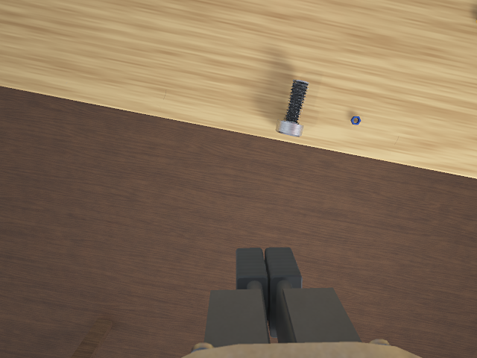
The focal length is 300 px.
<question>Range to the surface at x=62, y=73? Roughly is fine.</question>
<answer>35 cm</answer>
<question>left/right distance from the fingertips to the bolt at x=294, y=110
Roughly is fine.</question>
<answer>6 cm right</answer>
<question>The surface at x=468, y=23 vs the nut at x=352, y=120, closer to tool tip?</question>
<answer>the nut at x=352, y=120</answer>
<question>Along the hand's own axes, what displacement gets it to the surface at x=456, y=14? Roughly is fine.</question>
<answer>23 cm right, 16 cm up, 26 cm forward</answer>
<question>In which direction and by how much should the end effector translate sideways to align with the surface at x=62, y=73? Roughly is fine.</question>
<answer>21 cm left</answer>
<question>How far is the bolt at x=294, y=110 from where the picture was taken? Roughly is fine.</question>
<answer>33 cm</answer>
